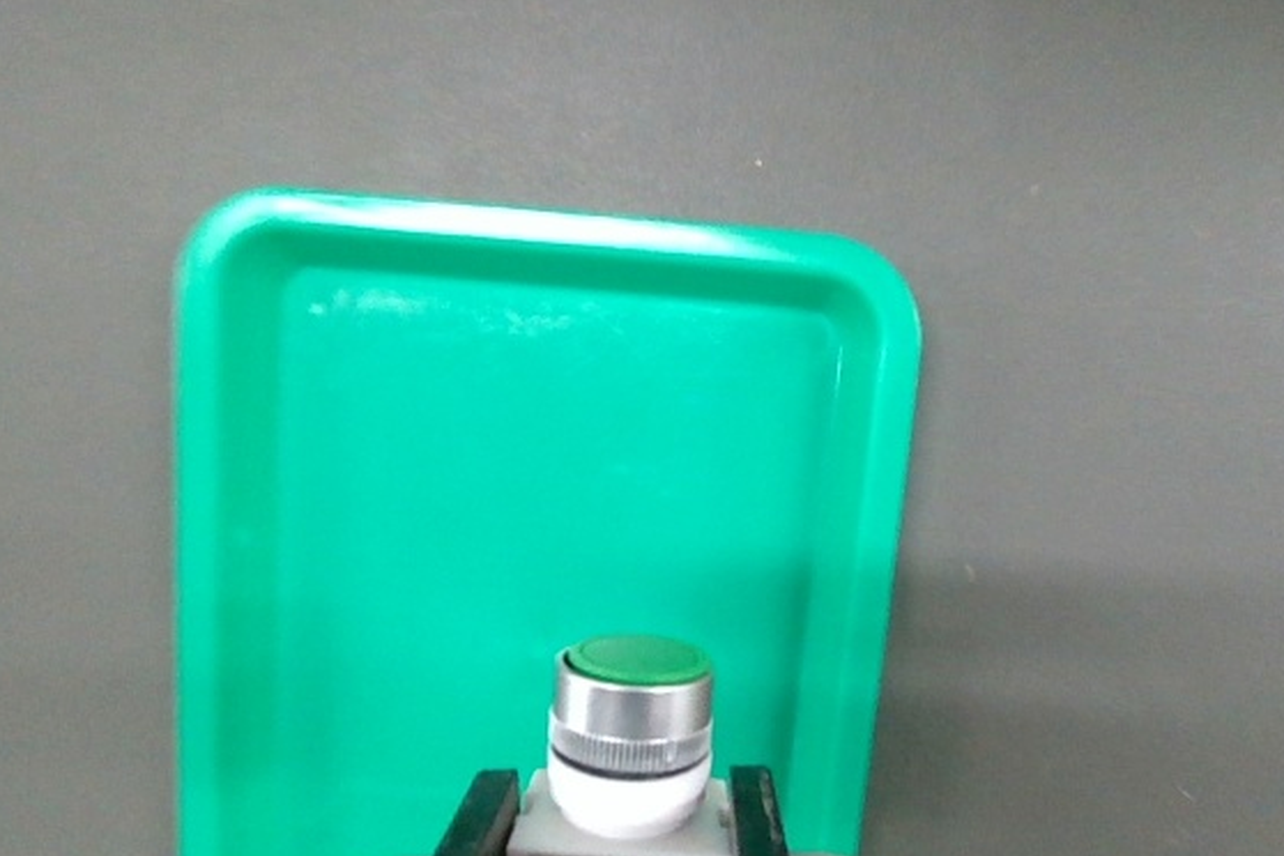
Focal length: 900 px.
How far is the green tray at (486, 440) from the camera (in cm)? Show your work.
Real span: about 26.2 cm
Edges: (180, 558), (893, 558)
Span in pixels = 893 - 180 = 713 px
Depth = focal length * real span / span in pixels = 900 * 26.2 / 713 = 33.1 cm
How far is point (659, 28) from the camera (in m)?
0.32
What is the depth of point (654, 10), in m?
0.32
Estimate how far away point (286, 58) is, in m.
0.33
